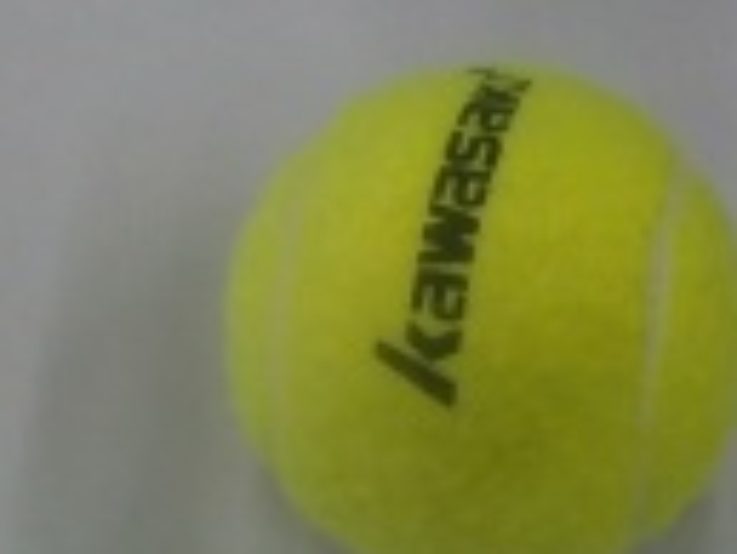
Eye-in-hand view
Say the depth of pixel [145, 179]. I need it in centimetres. Return JSON. Answer: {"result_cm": 20.2}
Say the depth of pixel [397, 368]. I need it in centimetres. Return JSON. Answer: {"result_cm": 13.4}
Say the depth of pixel [654, 471]. I need it in centimetres. Return JSON. Answer: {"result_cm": 14.3}
Say the depth of pixel [299, 185]. I need it in centimetres. Return JSON. Answer: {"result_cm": 15.0}
Say the depth of pixel [368, 322]. I need it in centimetres. Return JSON. Answer: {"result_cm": 13.5}
Say the depth of pixel [134, 379]. I need it in centimetres. Return JSON. Answer: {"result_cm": 18.8}
